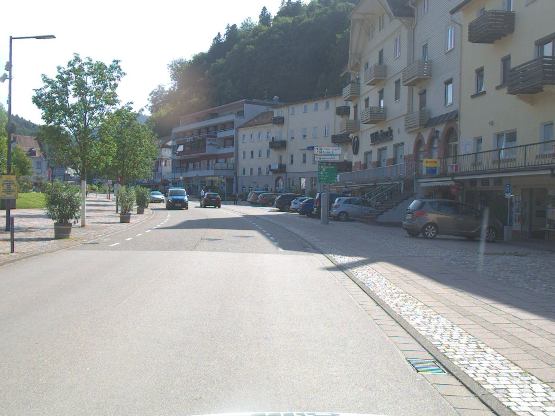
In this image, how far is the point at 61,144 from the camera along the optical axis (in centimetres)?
2290

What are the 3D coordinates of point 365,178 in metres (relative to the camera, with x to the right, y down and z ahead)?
(6.96, -2.24, 44.29)

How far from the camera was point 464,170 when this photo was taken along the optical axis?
32995 mm

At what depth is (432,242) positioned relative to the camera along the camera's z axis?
66.1 feet

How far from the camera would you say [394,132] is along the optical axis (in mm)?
44789

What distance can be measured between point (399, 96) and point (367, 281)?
34.6 meters

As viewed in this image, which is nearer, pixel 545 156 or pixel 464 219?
pixel 464 219

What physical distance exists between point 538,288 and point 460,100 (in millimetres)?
25509

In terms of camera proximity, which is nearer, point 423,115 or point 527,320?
point 527,320

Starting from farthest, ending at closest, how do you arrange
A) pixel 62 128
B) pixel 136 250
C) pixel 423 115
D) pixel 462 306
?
pixel 423 115 → pixel 62 128 → pixel 136 250 → pixel 462 306

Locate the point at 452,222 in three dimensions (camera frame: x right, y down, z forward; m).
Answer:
(7.15, 0.54, 23.01)

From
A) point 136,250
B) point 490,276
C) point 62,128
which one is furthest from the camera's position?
point 62,128

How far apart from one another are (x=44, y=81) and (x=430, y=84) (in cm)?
2543

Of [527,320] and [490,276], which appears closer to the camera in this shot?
[527,320]

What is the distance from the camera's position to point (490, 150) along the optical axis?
25.4 meters

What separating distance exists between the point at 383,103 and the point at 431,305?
4027cm

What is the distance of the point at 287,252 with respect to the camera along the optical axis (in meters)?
16.1

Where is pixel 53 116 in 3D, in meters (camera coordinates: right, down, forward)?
(-9.50, -3.71, 23.52)

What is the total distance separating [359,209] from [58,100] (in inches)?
789

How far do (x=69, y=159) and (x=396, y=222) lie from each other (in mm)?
18607

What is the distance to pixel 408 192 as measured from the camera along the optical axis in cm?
3380

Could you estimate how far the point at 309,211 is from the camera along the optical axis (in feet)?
138

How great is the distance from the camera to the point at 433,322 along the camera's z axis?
7.49 meters
